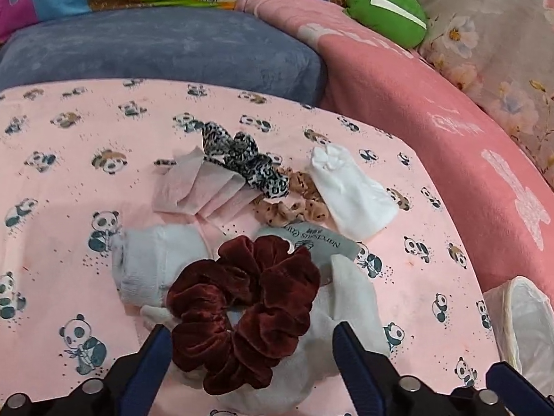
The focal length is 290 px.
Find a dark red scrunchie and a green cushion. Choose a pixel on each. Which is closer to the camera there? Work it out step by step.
Dark red scrunchie: at (259, 275), depth ≈ 13.3 cm
Green cushion: at (408, 24), depth ≈ 73.1 cm
Depths: 13.3 < 73.1
Closer to the camera: dark red scrunchie
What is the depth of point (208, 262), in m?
0.138
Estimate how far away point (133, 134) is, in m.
0.248
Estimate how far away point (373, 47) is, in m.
0.566
